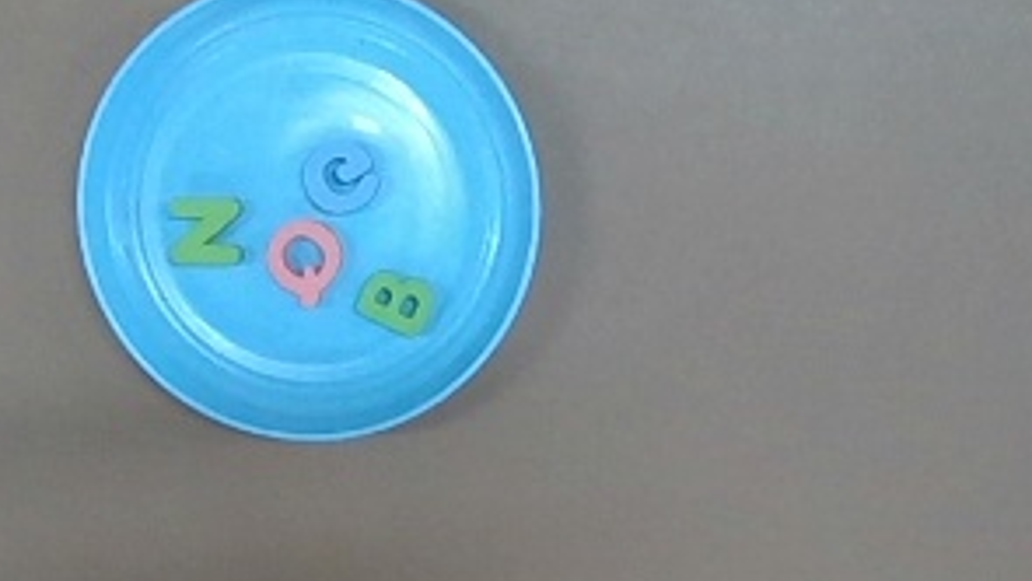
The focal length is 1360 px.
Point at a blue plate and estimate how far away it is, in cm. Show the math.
Pixel: (152, 327)
Opposite edges: (78, 208), (540, 208)
Apparent span = 540 − 78 = 462 px
Actual span ≈ 19.7 cm
Depth = focal length × actual span ÷ apparent span = 1360 × 19.7 ÷ 462 = 58.0 cm
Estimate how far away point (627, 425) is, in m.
0.61
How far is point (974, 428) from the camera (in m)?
0.61
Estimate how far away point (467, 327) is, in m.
0.59
